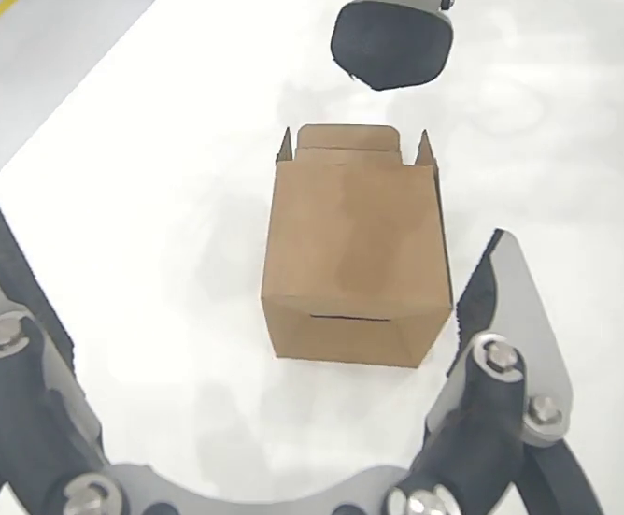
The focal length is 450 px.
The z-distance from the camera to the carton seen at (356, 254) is 8 inches.
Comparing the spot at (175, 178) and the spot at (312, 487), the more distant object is the spot at (175, 178).
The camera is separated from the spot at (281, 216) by 9 inches.
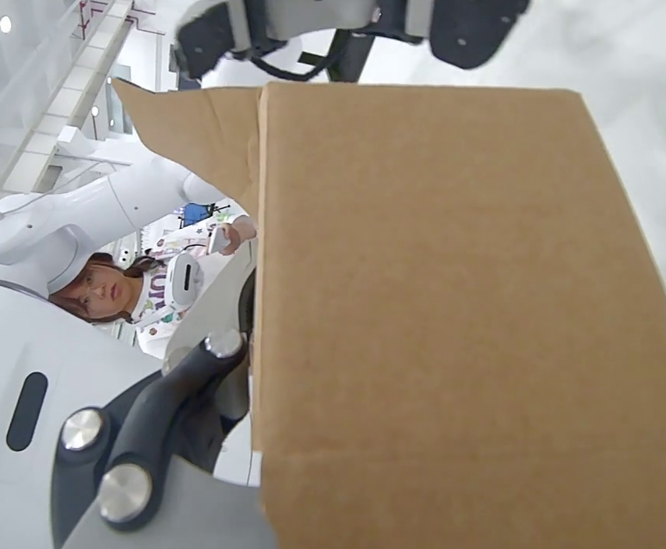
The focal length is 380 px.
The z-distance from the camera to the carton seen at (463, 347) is 3 inches.
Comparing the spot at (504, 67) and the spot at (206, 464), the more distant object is the spot at (504, 67).
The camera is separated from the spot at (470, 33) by 6 inches.
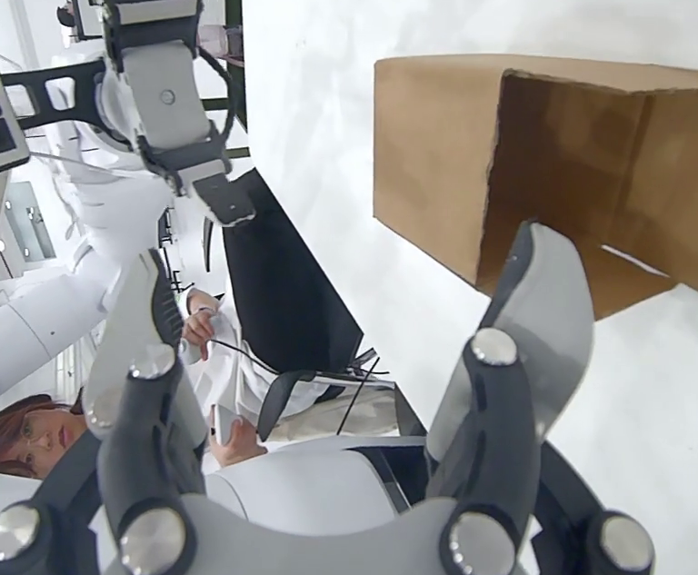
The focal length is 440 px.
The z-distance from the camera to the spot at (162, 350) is 4 inches.
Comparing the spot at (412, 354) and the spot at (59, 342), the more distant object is the spot at (59, 342).
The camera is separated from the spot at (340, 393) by 39 inches.
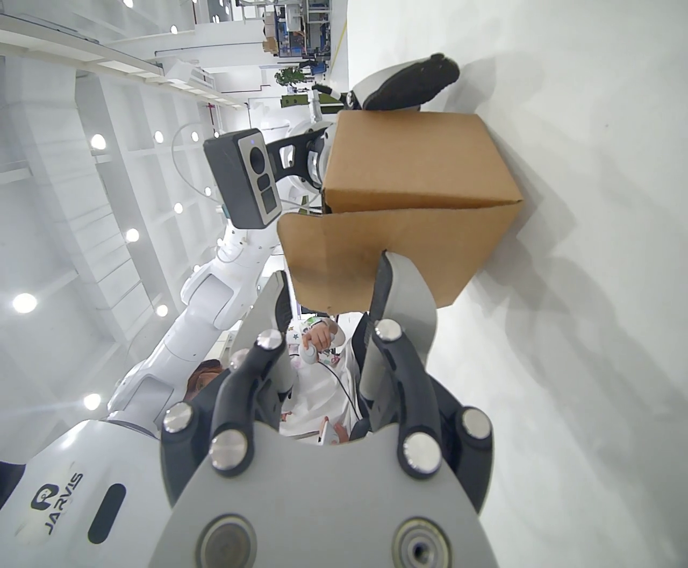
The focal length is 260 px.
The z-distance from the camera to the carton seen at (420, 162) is 5 inches.
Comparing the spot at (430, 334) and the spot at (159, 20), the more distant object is the spot at (159, 20).
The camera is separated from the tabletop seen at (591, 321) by 3 inches.
